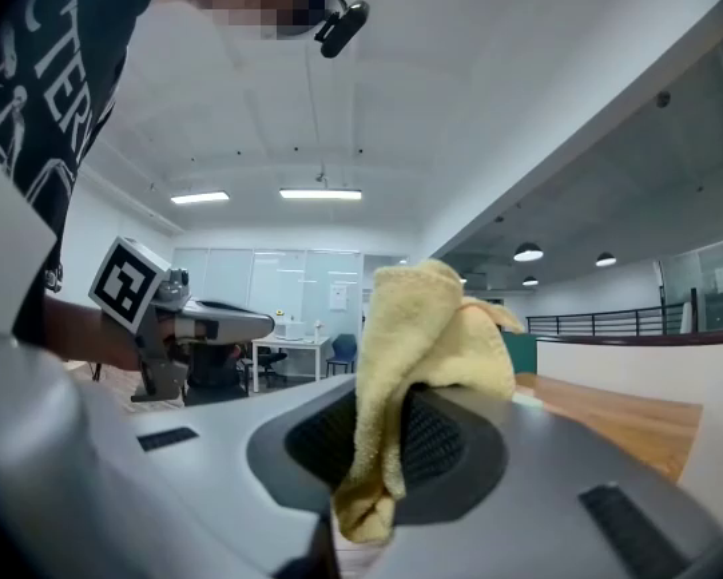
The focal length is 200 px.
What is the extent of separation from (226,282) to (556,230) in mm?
6973

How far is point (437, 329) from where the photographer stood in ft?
0.30

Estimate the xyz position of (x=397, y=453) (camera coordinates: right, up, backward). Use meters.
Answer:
(0.017, -0.088, -0.091)

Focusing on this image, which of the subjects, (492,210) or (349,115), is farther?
(349,115)

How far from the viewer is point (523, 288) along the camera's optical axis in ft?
16.59

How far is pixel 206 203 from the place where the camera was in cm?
355.9

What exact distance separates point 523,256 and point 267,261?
178.80 inches

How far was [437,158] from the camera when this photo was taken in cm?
264.1

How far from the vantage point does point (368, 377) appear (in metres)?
0.09

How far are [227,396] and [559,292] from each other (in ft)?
22.47

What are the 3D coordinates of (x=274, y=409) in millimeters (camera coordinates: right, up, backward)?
(-33, -45, -68)

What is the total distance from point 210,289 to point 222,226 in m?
1.27

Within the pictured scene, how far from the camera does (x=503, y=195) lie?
134.2cm

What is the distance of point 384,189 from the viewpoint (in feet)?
11.73

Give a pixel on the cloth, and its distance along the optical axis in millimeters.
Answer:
[416, 345], 90 millimeters

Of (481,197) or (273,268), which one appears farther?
(273,268)

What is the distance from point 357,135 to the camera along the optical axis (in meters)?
2.56

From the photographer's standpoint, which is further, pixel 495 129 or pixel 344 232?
pixel 344 232
